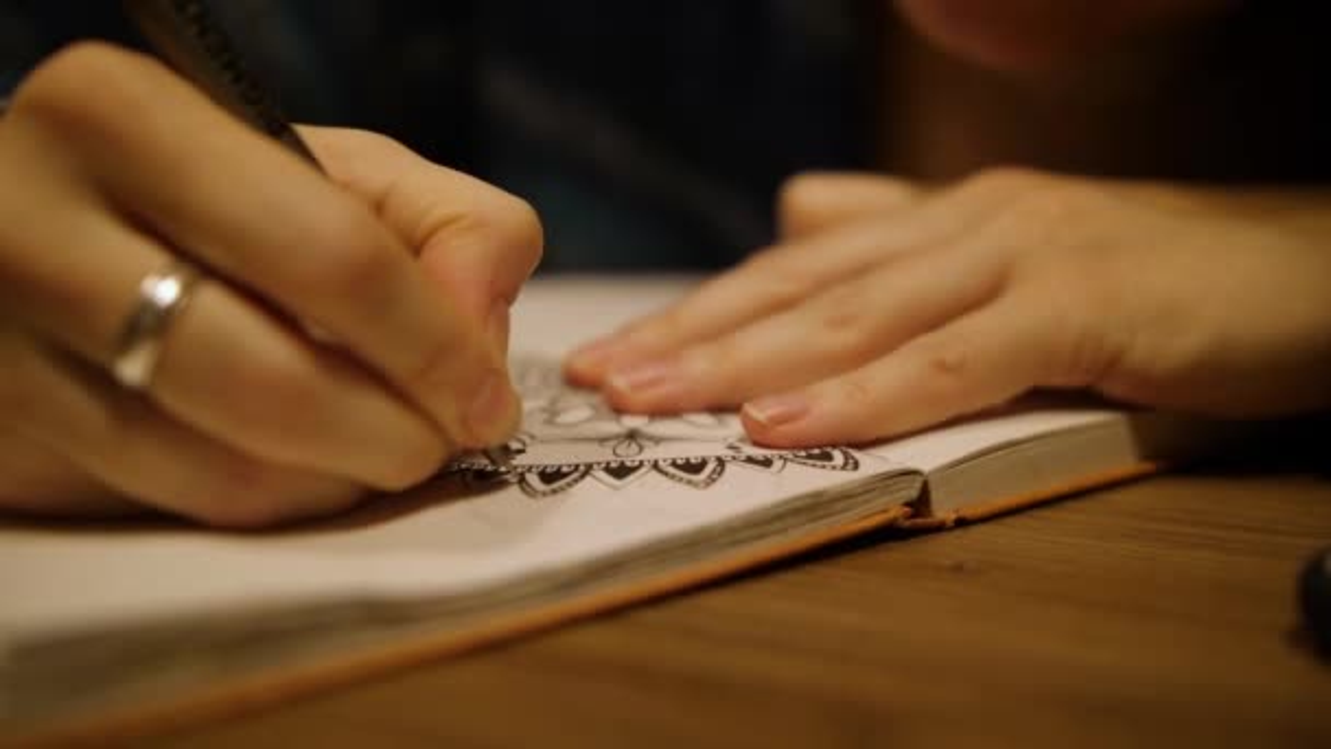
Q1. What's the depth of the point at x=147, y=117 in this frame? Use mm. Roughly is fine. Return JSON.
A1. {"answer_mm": 200}

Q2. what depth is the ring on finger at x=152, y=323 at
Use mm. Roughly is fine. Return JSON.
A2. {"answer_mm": 201}

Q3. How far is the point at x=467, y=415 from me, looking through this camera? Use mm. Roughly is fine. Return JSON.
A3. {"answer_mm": 226}

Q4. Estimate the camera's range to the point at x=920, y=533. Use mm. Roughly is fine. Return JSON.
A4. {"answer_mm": 259}

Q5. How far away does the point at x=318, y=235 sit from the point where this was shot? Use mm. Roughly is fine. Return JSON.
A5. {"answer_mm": 201}

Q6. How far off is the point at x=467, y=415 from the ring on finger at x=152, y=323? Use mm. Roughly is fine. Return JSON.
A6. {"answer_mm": 50}

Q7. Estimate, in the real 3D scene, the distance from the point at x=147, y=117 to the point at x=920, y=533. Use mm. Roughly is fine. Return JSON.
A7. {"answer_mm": 147}

